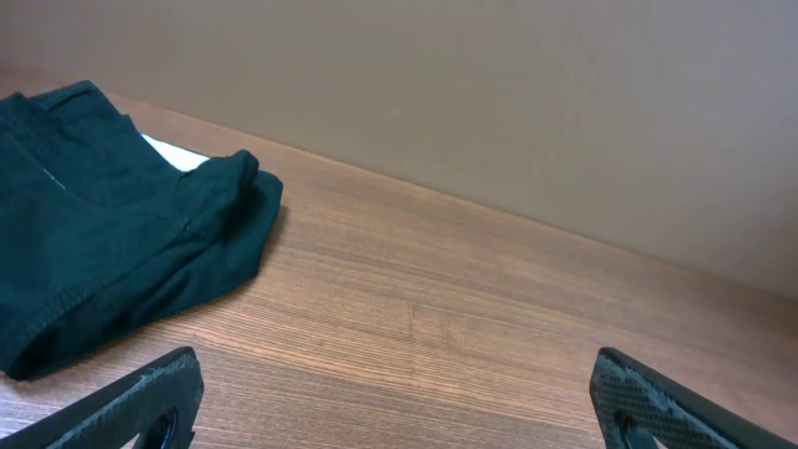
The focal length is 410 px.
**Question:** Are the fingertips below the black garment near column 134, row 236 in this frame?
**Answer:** Yes.

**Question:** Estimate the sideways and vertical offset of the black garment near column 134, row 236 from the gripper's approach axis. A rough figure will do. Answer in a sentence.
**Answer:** It's 192 mm to the left and 62 mm down in the gripper's frame.

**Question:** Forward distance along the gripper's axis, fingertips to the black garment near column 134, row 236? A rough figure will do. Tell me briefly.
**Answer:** 186 mm in the pointing direction.

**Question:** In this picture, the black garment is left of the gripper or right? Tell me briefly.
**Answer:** Left, as far as I can tell.

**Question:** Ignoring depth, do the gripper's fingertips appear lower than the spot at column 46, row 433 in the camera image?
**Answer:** No.

